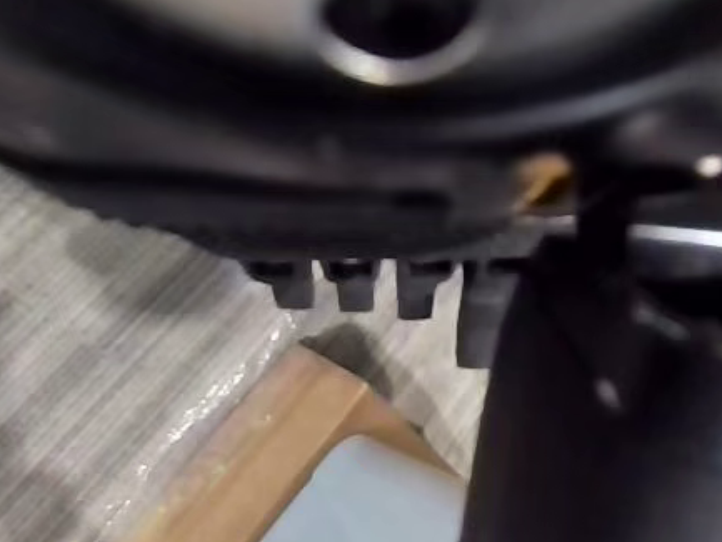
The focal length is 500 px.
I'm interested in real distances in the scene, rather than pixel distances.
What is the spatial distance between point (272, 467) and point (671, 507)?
0.603m

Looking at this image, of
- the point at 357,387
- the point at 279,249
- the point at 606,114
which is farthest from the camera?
the point at 357,387

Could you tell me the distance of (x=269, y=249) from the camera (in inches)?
3.33

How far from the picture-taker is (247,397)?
2.252 feet

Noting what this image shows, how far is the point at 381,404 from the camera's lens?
1.873ft

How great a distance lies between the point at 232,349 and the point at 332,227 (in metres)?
0.713

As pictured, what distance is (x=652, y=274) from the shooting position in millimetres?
51

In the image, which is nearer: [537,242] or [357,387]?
[537,242]

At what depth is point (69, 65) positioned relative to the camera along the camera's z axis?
50 millimetres

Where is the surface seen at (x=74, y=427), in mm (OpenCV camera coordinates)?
(-364, 201, 641)

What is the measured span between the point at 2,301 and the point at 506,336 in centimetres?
67.1

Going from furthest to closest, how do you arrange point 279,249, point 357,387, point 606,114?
point 357,387
point 279,249
point 606,114

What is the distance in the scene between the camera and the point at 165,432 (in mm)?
710

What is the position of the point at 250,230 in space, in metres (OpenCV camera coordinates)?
(-0.015, -0.005, 0.072)

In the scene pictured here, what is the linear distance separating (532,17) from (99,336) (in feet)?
2.279

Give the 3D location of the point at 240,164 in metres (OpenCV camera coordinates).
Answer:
(-0.013, -0.011, 0.056)

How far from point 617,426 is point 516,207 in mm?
28

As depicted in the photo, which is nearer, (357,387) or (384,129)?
(384,129)

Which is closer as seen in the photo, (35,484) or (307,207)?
(307,207)

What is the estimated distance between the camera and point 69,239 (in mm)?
613

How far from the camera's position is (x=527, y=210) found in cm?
6.0

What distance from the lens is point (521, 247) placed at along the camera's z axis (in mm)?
76

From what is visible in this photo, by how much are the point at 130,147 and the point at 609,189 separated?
51 millimetres
